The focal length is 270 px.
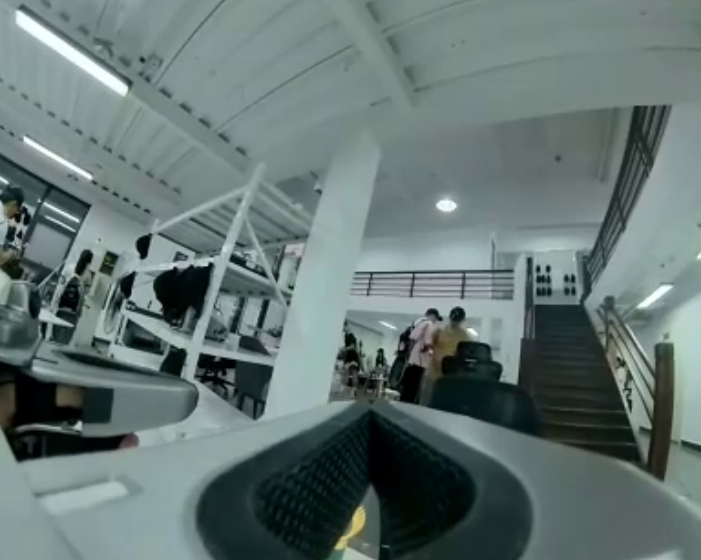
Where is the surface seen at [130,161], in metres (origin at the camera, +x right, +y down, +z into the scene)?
(-2.514, -1.305, 2.549)

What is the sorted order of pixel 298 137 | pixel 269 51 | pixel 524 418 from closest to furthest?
pixel 524 418 < pixel 269 51 < pixel 298 137

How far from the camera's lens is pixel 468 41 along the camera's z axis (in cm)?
116.7

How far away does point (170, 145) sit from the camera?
2.28 metres

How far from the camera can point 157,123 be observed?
6.614 feet

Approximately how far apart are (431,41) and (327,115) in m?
0.92

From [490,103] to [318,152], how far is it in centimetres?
129.4

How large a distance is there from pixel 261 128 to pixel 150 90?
984mm

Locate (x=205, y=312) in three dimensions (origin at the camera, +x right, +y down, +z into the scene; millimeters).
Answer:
(-638, 148, 1153)

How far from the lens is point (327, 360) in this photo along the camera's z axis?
148.5 cm

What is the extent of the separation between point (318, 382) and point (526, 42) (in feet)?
7.28

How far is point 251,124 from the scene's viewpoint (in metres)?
2.03

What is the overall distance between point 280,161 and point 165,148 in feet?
4.11

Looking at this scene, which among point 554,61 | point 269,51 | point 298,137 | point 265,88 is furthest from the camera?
point 298,137

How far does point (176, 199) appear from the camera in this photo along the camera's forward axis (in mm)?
3275

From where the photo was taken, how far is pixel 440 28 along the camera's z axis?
113.7 centimetres

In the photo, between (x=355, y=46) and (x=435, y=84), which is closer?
(x=355, y=46)

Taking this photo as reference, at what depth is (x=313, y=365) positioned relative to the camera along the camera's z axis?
1399 mm

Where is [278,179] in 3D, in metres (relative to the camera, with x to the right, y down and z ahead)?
(-0.647, -0.884, 2.335)

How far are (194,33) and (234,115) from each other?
0.72m

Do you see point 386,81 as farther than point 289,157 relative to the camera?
No

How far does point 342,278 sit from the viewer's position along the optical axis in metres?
1.65

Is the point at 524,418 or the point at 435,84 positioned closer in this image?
the point at 524,418
